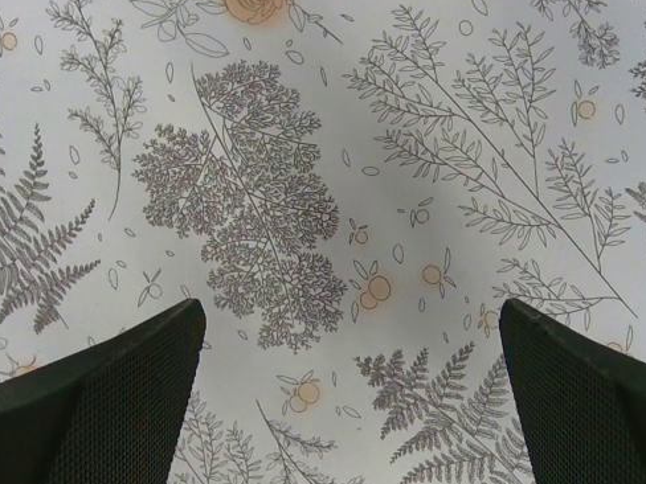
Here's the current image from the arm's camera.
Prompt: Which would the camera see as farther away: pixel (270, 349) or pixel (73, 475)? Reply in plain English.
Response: Pixel (270, 349) lies farther out.

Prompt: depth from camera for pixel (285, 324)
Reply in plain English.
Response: 241 mm or so.

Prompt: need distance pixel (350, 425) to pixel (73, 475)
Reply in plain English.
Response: It's about 173 mm.

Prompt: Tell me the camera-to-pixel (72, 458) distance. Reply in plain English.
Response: Around 84 mm.

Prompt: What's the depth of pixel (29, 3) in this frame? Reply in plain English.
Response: Pixel (29, 3) sits about 242 mm away.

